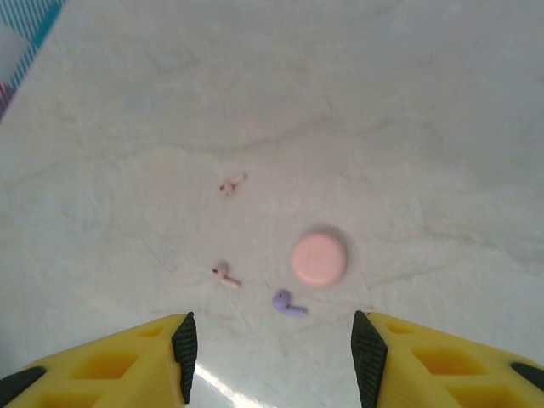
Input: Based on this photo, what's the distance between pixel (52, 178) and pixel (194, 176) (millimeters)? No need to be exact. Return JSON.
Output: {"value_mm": 232}
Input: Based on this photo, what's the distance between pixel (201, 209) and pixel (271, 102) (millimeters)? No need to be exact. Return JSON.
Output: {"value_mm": 143}
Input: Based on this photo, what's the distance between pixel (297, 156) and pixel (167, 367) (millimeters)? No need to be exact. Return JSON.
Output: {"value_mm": 293}
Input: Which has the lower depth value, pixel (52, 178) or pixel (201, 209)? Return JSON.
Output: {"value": "pixel (201, 209)"}
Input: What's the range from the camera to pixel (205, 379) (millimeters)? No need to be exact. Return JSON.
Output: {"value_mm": 322}
